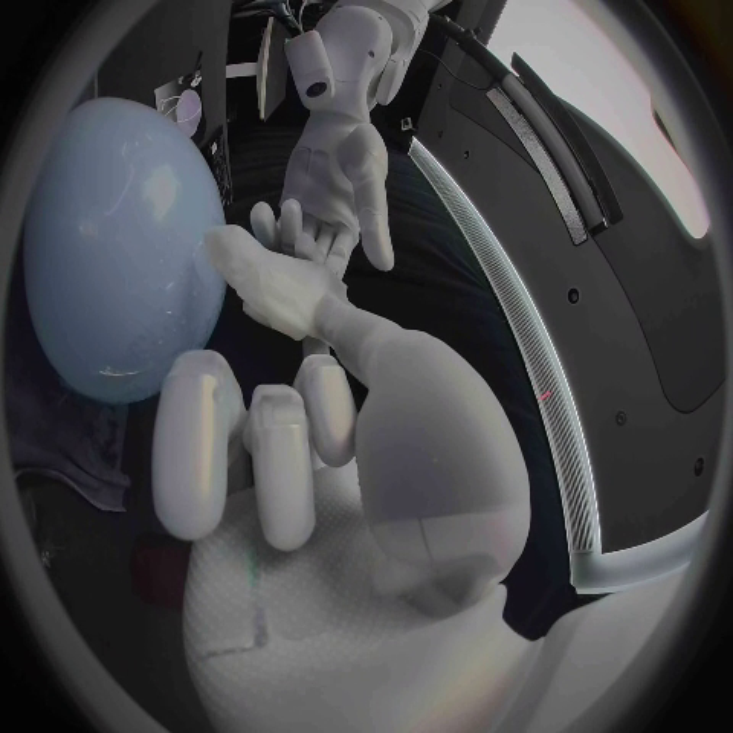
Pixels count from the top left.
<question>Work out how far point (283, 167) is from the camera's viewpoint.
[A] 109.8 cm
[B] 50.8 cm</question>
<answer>[A] 109.8 cm</answer>
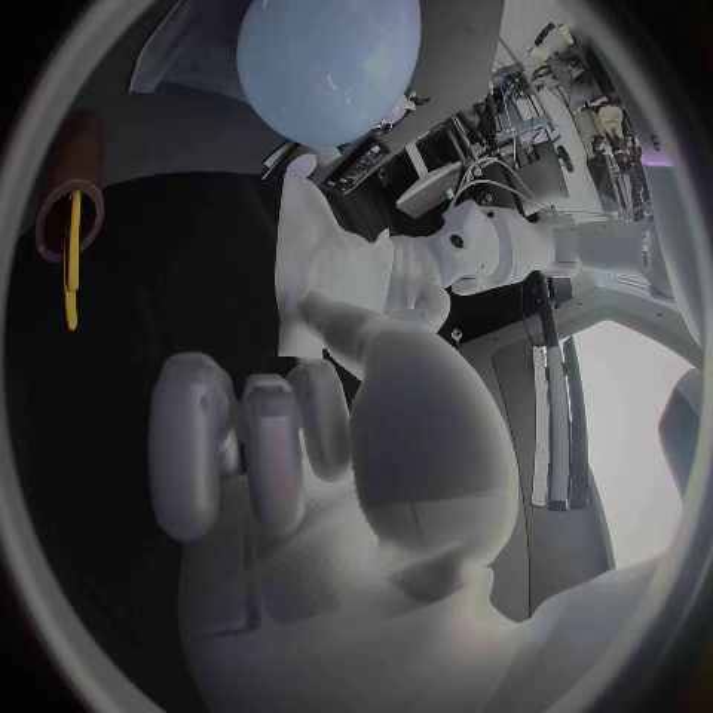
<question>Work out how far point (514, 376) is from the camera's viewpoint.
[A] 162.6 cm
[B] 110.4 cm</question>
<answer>[A] 162.6 cm</answer>
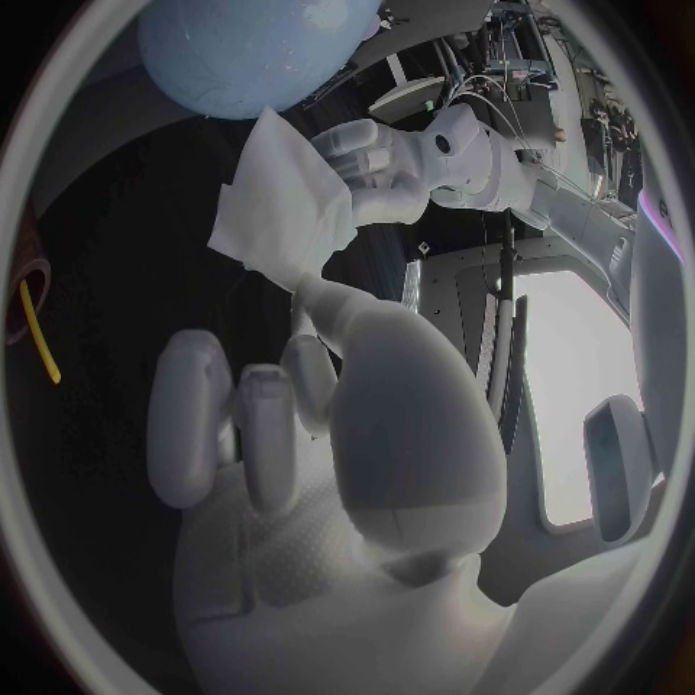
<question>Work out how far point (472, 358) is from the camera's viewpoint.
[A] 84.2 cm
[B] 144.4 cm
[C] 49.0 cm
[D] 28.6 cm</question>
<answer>[B] 144.4 cm</answer>
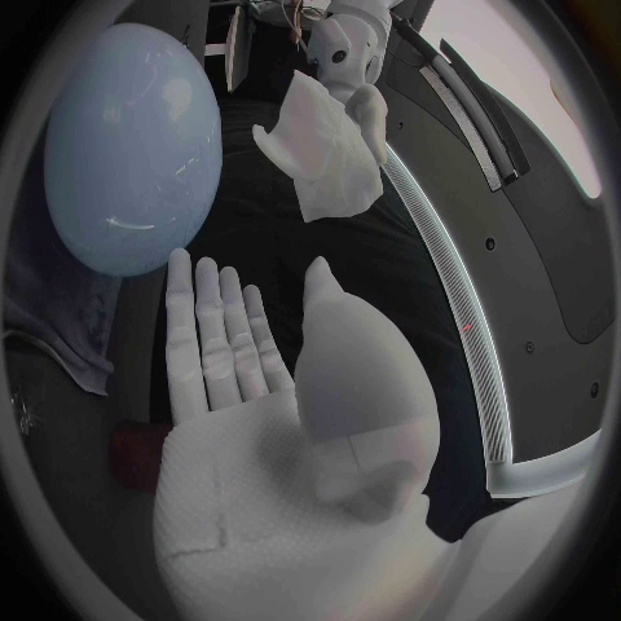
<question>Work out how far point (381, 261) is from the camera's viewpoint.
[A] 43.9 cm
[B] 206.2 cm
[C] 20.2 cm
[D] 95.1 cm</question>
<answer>[D] 95.1 cm</answer>
